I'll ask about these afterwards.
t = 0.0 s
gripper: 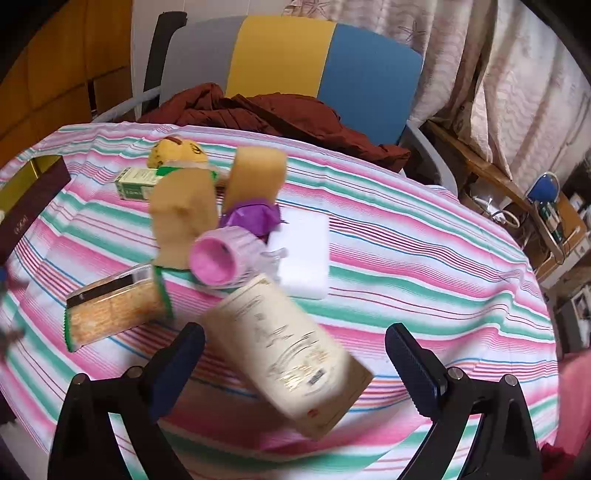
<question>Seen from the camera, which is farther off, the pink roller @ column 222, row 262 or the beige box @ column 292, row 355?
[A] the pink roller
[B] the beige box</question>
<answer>A</answer>
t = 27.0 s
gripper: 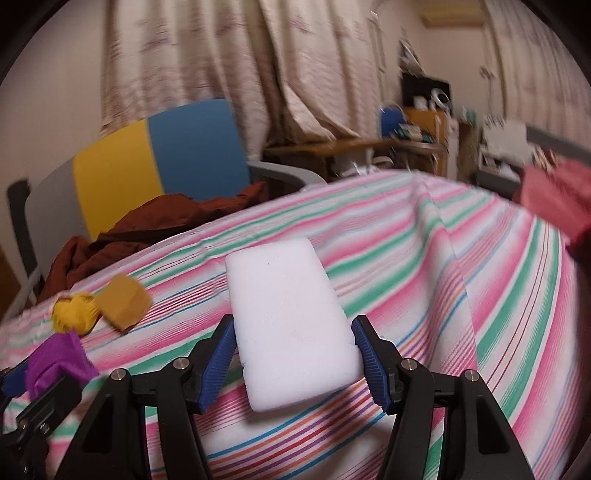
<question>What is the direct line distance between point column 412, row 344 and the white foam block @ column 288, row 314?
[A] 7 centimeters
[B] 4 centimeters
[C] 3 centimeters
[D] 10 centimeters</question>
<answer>D</answer>
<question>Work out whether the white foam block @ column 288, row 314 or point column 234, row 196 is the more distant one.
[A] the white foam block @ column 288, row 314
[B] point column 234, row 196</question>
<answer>B</answer>
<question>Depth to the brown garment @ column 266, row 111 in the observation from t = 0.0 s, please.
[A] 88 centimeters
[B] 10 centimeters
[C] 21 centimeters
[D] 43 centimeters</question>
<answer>D</answer>
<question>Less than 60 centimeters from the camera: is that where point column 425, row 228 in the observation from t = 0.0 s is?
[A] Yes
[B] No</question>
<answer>A</answer>
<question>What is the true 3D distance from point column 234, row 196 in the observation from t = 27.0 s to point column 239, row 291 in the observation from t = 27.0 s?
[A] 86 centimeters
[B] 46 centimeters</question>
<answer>A</answer>
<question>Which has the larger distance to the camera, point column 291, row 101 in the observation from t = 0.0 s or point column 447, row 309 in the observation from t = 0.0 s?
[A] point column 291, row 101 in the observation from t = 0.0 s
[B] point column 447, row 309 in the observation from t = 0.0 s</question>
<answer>A</answer>
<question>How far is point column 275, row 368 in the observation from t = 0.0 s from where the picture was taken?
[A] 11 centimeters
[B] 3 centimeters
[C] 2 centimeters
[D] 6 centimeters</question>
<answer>A</answer>
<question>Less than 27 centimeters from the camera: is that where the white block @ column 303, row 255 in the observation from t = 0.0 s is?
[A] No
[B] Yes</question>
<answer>B</answer>
